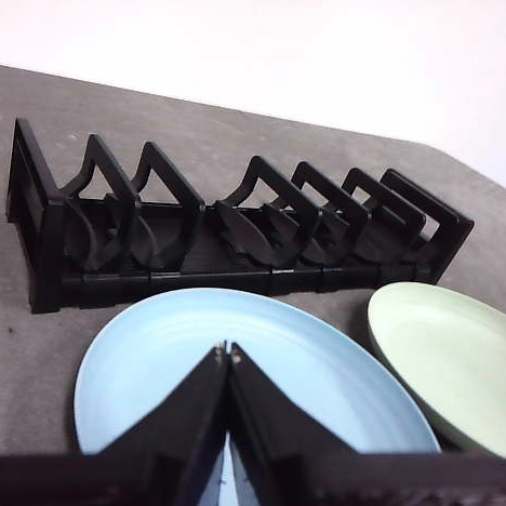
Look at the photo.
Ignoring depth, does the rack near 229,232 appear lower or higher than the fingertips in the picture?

Higher.

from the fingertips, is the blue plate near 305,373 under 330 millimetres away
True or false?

true

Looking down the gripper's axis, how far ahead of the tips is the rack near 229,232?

About 305 millimetres.

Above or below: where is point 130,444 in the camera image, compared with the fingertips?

Below.

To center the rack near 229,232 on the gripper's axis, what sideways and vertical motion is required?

Right by 3 millimetres, down by 59 millimetres.

